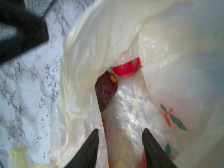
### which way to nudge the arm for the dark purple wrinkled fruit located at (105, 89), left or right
left

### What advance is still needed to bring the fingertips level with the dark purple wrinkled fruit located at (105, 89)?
approx. 77 mm

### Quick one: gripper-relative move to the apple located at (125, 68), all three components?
right by 7 mm, up by 36 mm and forward by 92 mm

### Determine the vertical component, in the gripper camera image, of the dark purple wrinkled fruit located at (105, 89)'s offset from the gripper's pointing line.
up by 7 mm

